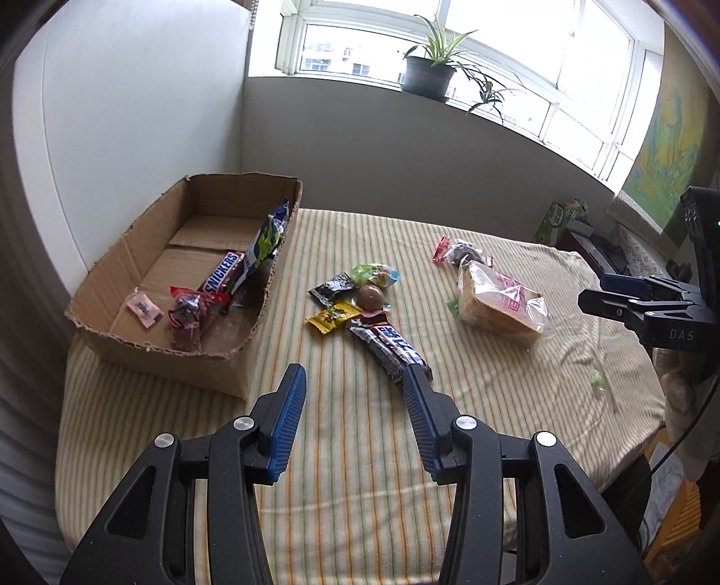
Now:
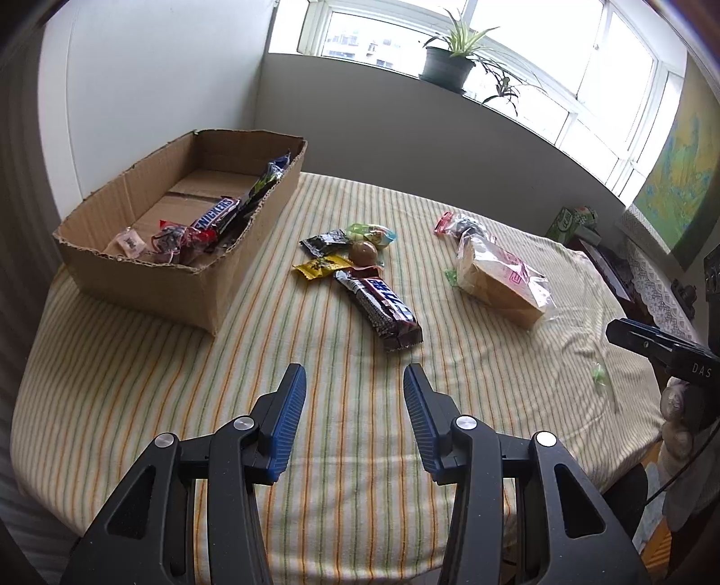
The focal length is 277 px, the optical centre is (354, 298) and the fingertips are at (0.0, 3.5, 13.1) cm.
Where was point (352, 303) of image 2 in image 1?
[366, 352]
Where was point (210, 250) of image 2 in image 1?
[225, 312]
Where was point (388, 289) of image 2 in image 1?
[398, 334]
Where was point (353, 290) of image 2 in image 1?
[366, 340]
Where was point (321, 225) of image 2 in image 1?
[325, 269]
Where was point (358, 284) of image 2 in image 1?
[370, 334]
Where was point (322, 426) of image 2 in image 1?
[355, 469]
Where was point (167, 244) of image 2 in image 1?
[185, 318]
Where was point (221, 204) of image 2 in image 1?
[227, 260]
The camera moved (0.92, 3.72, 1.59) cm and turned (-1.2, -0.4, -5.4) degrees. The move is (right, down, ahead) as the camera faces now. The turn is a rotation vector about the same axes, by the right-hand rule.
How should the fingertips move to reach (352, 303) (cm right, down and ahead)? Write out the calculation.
In image 1: (366, 352)
Lens distortion: small
Corrected for the turn = (366, 352) rotated by (1.2, 0.4, 5.4) degrees = (363, 347)
Parallax in y = 347 − 303 = 44 px
Pixels from centre = 347 − 298 = 49 px
Depth = (focal length × move down − pixels from centre × move ahead) / parallax = (277 × 3.72 − 49 × 1.59) / 44 = (1030.44 − 77.91) / 44 = 952.53 / 44 = 21.6 cm
Right of the camera = (x − centre x) × depth / focal length = (352 − 354) × 21.6 / 277 = -0.2 cm
Down from the camera = (y − centre y) × depth / focal length = (303 − 298) × 21.6 / 277 = 0.4 cm
From the fingertips = (right, down, depth) − fingertips = (-0.2, 0.4, 21.6) − (0.0, 3.5, 13.1) = (-0.2, -3.1, 8.5) cm
Would the fingertips close on that exact spot? no
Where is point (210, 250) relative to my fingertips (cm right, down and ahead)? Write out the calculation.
In image 1: (225, 312)
Lens distortion: too large to triangulate
Depth by eye ≈ 21.0 cm
Right of the camera ≈ -12.2 cm
Down from the camera ≈ -4.1 cm
From the fingertips = (right, down, depth) − fingertips = (-12.2, -4.1, 21.0) − (0.0, 3.5, 13.1) = (-12.2, -7.6, 7.9) cm
Would the fingertips close on that exact spot? no
